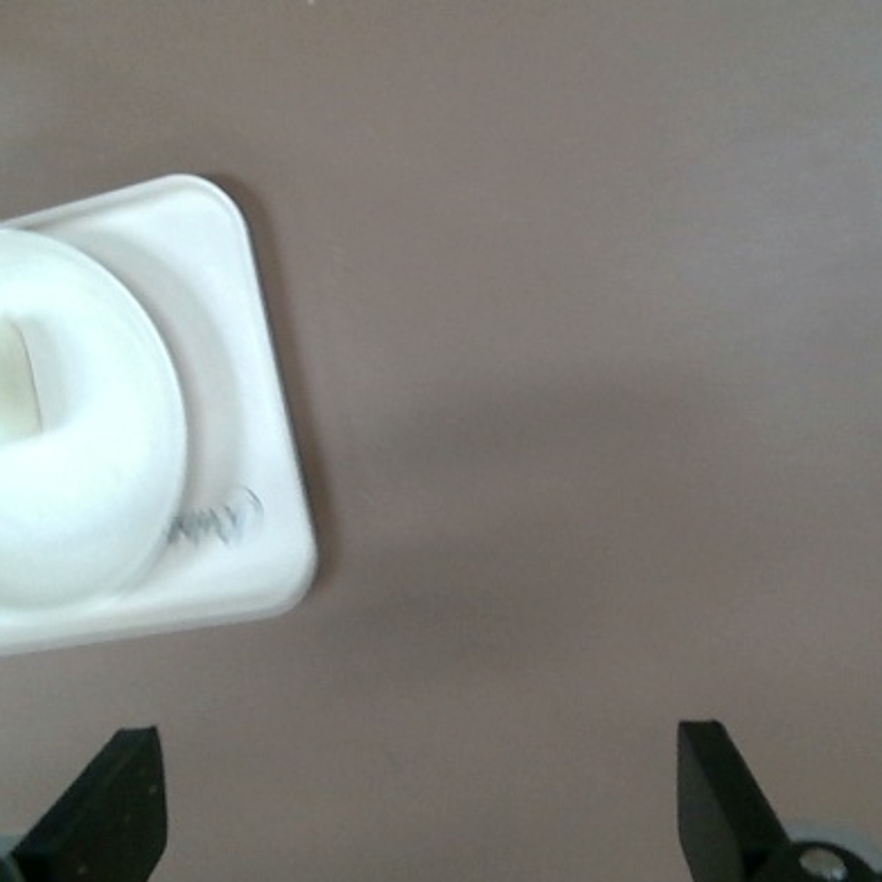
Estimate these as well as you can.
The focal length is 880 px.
Prompt: Which side of the photo is the tray at <258, 531> on, right or left?
A: left
B: right
Response: A

Prompt: Would shoving the plate at <91, 486> leftward bring it closer to the middle of the picture?
A: no
B: yes
Response: A

Prompt: Imagine arms parked at each side of the frame. Which arm, left or right, would need to stretch more to reach the plate at <91, 486>?
A: right
B: left
Response: A

